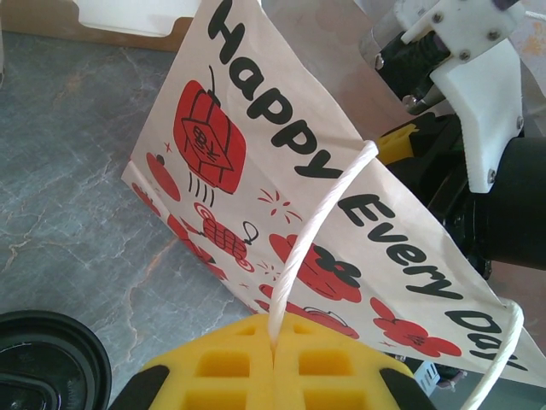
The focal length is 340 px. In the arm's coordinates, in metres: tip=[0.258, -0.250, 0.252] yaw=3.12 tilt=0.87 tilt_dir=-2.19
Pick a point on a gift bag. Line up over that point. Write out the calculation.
Gift bag: at (245, 143)
Spot straight below the gripper: (124, 302)
Gap right in the image ~ 0.004 m
Gap up in the image ~ 0.066 m
Image right, in the arm's axes = (cos(yaw), sin(yaw)) = (cos(3.12), sin(3.12)) = (-1.000, 0.022)
Image up, in the arm's axes = (-sin(yaw), cos(yaw)) = (-0.022, -1.000)
Move = gap right * image right + gap up * image up = 0.004 * (-1.000, 0.022) + 0.066 * (-0.022, -1.000) = (-0.005, -0.066) m
New position = tip + move = (0.258, -0.250) + (-0.005, -0.066) = (0.253, -0.316) m
Length of the move = sqrt((-0.005)**2 + (-0.066)**2) = 0.066 m
Lined up already (within 0.02 m)? 0.066 >= 0.02, so no
